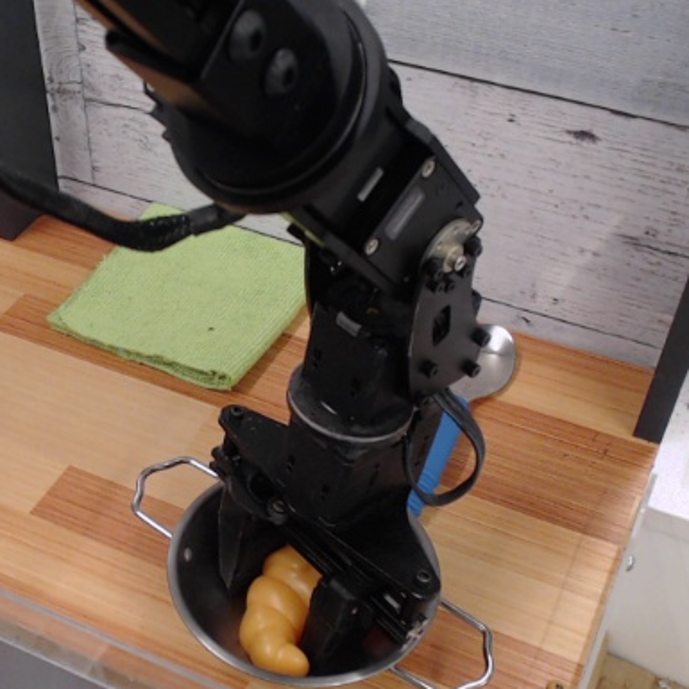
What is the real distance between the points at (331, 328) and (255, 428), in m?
0.081
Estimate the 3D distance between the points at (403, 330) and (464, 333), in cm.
2.0
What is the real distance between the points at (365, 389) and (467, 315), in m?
0.036
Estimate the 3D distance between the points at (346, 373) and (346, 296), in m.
0.022
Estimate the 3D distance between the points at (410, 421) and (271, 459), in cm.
5.6
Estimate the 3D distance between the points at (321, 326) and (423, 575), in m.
0.089
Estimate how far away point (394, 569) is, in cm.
34.8
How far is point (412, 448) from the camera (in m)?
0.359
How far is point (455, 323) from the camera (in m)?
0.308
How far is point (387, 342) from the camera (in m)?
0.304
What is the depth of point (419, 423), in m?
0.351
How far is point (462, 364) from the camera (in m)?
0.328
